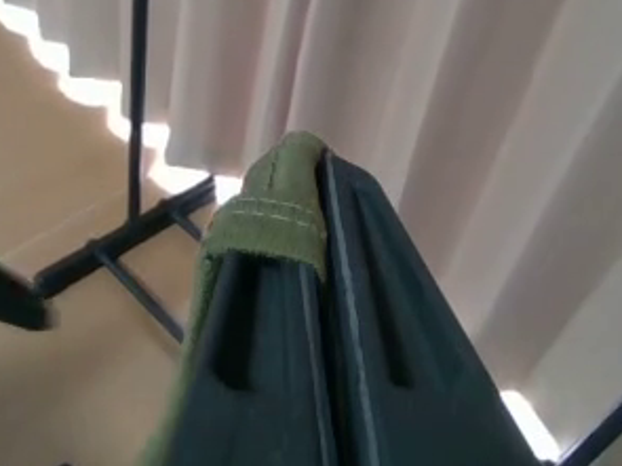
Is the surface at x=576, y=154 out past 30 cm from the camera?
Yes
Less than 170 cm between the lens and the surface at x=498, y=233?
Yes
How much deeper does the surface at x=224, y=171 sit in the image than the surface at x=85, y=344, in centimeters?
22.4 cm
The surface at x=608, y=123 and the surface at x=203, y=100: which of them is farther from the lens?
The surface at x=203, y=100
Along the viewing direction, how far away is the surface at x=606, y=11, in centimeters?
65.3 cm
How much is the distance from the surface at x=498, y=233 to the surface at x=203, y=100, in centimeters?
56.0 cm
